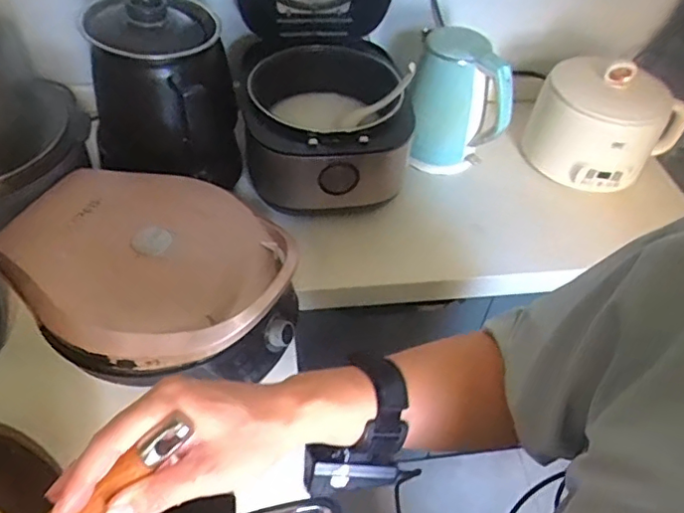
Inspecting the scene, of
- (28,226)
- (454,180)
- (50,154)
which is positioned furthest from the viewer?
(454,180)

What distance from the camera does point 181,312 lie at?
632 mm

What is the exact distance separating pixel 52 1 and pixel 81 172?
338 millimetres

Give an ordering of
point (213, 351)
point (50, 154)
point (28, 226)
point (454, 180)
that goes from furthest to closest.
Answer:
point (454, 180) → point (50, 154) → point (28, 226) → point (213, 351)

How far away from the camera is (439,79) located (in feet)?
2.831

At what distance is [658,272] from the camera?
259 millimetres

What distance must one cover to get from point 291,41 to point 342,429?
70.3 centimetres

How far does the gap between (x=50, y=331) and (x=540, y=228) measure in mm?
783

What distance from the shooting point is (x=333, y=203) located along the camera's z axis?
0.848 m

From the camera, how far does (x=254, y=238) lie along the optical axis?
717 millimetres

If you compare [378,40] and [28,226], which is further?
[378,40]

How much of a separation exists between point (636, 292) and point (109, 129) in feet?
2.543

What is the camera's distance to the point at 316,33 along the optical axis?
925mm

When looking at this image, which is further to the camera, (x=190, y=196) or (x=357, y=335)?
(x=357, y=335)

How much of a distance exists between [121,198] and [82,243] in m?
0.079

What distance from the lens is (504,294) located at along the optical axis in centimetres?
88.5

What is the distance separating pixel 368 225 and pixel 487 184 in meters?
0.235

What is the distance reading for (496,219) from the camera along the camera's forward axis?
998 millimetres

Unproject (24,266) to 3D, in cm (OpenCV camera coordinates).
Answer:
(-37.0, 1.2, 65.8)

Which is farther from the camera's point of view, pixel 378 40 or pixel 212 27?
pixel 378 40

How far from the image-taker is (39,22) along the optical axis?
0.907 m

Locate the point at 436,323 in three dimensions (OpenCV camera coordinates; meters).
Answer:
(0.152, 0.107, 0.901)

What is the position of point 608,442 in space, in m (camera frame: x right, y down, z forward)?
(0.129, 0.090, 0.272)
